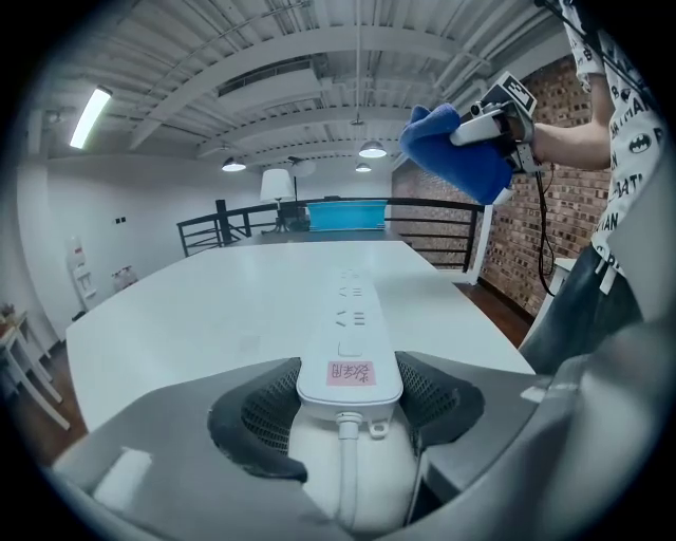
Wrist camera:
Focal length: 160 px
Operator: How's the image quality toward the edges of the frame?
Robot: It's a fisheye view with curved distortion and dark, blacked-out corners.
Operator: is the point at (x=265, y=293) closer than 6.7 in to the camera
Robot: no
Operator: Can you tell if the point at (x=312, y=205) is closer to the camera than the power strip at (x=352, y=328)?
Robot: no
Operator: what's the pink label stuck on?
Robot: the white power strip
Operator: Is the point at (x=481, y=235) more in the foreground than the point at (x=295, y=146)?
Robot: yes
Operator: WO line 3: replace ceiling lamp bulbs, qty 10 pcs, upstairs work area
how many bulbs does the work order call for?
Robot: 10 pcs
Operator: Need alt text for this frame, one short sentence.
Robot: A gripper holds a white power strip over a white table while a person at the right holds another device gripping something blue.
